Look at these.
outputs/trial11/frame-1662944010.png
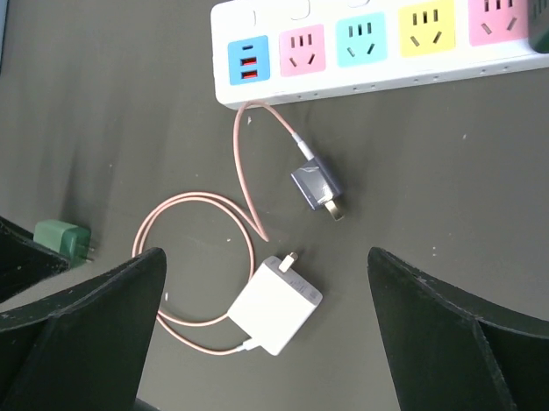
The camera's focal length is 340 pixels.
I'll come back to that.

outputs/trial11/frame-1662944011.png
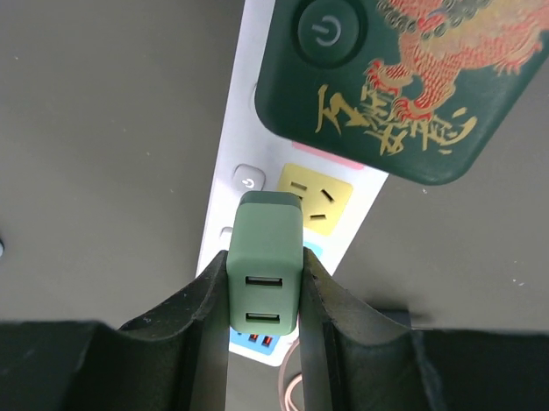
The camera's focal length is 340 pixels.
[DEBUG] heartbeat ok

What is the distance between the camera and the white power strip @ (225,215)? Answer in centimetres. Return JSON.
{"answer_cm": 18.5}
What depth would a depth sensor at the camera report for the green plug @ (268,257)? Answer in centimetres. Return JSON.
{"answer_cm": 11.7}
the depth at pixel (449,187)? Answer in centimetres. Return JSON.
{"answer_cm": 17.9}
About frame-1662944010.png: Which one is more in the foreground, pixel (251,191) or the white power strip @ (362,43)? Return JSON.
{"answer": "white power strip @ (362,43)"}
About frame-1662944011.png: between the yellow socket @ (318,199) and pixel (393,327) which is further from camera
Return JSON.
{"answer": "yellow socket @ (318,199)"}
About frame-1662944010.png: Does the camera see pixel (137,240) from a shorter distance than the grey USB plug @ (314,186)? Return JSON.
{"answer": false}
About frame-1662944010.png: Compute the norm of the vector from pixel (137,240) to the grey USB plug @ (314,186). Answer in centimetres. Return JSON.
{"answer_cm": 19.1}
